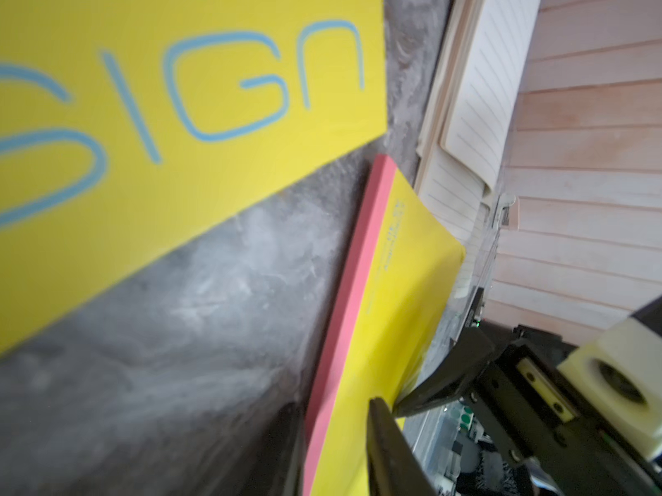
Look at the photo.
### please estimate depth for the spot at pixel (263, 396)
3.1 inches

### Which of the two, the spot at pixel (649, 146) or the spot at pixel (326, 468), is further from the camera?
The spot at pixel (649, 146)

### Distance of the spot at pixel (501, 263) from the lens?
28.1 inches

